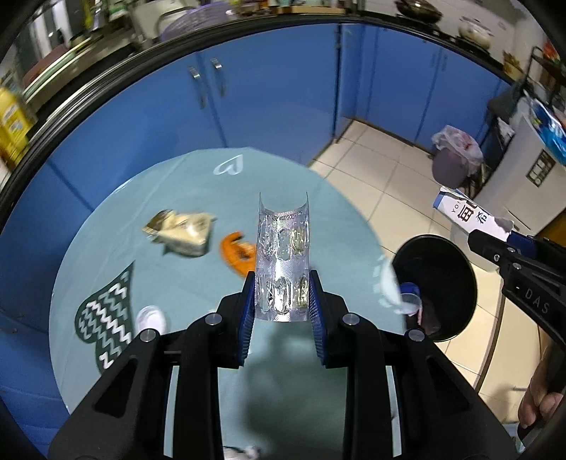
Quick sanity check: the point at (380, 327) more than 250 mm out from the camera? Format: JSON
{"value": false}
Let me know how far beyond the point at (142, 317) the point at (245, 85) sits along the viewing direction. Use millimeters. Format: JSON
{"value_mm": 311}
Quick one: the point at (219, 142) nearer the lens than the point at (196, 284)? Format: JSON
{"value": false}
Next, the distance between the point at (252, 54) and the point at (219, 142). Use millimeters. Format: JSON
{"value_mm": 272}
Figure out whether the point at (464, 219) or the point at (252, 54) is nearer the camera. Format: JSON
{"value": "point at (464, 219)"}
